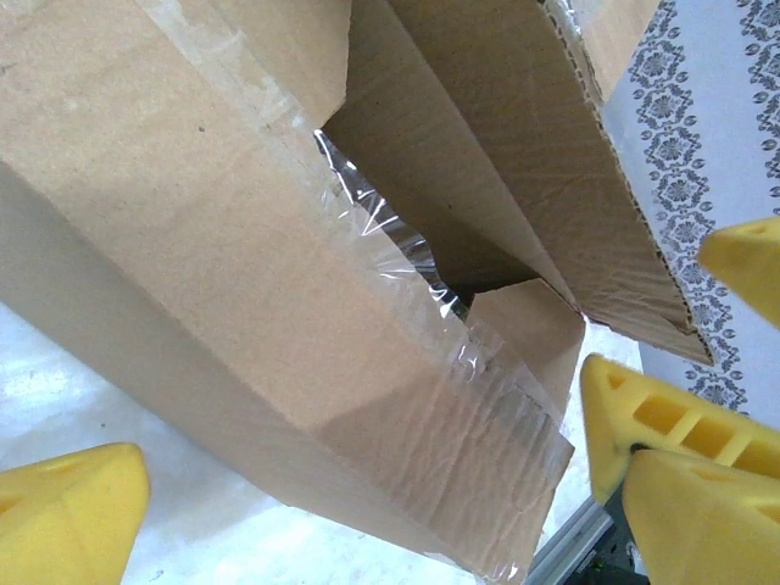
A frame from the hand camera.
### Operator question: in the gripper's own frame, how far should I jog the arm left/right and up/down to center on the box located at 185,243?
It's 48 mm to the left and 33 mm up in the gripper's frame.

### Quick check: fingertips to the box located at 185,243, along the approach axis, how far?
It's 39 mm.

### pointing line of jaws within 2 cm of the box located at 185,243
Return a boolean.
false

